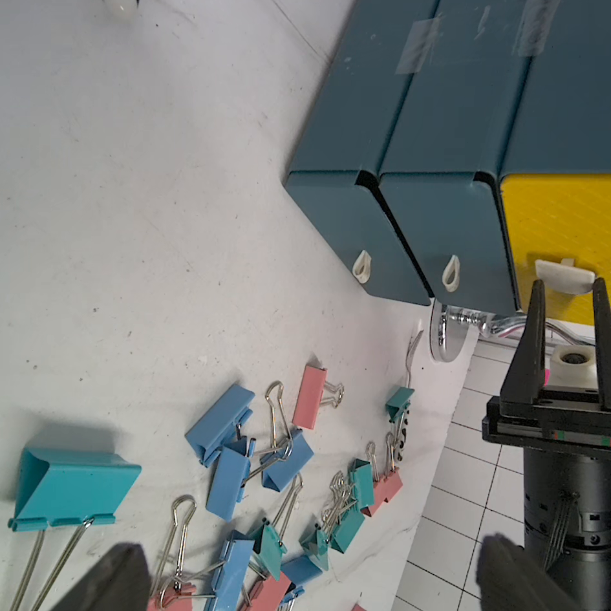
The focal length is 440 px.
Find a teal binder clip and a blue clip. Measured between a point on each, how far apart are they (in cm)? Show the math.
Teal binder clip: at (74, 487), depth ≈ 20.8 cm
Blue clip: at (229, 412), depth ≈ 30.0 cm
Difference in the image plane ≈ 6.1 cm
Depth difference = 30.0 − 20.8 = 9.2 cm
Total distance = √(difference in the image plane² + depth difference²) = √(6.1² + 9.2²) = 11.0 cm
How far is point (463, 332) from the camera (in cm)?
74.8
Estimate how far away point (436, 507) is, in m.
0.850
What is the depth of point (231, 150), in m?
0.282
